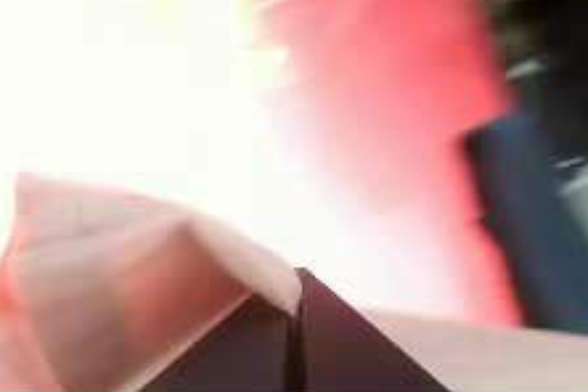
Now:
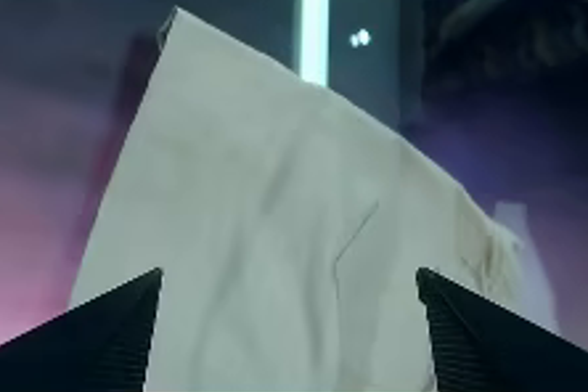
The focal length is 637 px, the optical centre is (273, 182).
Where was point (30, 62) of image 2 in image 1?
out of view
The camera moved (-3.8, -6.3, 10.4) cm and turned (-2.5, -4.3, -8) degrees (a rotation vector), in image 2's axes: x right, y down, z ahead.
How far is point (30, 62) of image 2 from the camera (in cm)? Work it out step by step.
In image 1: out of view, so can't triangulate
Depth by eye ≈ 30.2 cm
